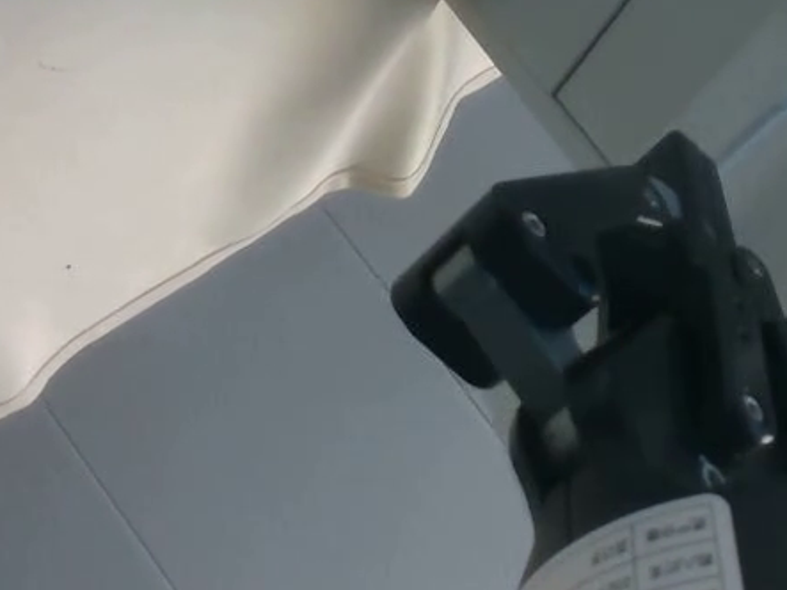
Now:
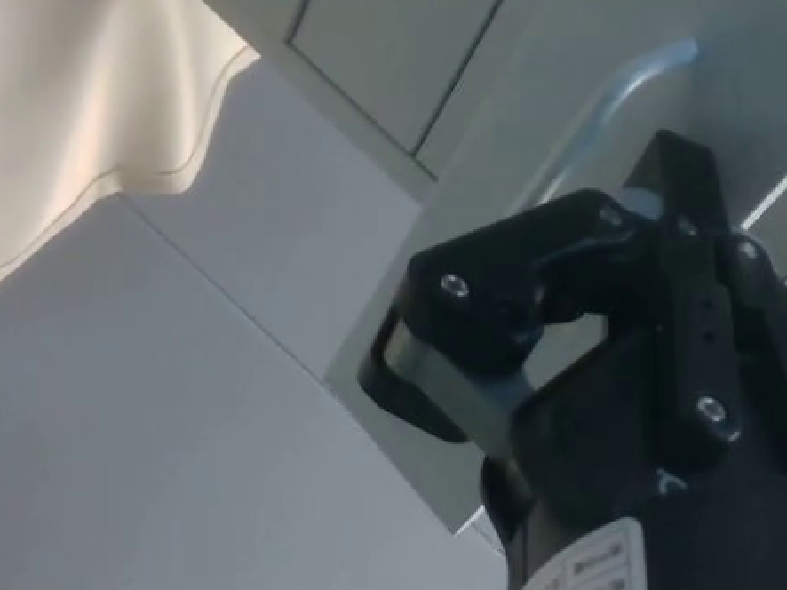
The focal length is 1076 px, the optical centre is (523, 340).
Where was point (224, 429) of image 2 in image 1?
[349, 402]
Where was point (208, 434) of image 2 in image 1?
[334, 404]
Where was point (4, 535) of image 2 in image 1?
[136, 463]
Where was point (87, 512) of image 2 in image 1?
[214, 456]
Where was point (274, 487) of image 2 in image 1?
[386, 465]
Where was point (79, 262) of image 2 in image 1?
hidden
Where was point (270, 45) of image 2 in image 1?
[536, 97]
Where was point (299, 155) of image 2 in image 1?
[461, 156]
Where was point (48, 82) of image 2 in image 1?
[330, 95]
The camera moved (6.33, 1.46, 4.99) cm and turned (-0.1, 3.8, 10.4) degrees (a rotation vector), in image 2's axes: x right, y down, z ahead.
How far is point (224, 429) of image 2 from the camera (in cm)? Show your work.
Same point in image 1: (349, 402)
Lens distortion: small
Without the rotation = (349, 402) rotated by (0.1, -3.8, -10.4) degrees = (289, 438)
Disparity in x = 289 - 224 = 65 px
Pixels from centre = 289 - 523 = -234 px
Depth = (focal length · move right - pixels from centre · move ahead) / disparity = (1076 · 6.33 - (-234) · 4.99) / 65 = (6811.08 - (-1167.66)) / 65 = 7978.74 / 65 = 122.7 cm
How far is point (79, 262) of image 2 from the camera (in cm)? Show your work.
Same point in image 1: hidden, so can't triangulate
Depth by eye ≈ 127.6 cm
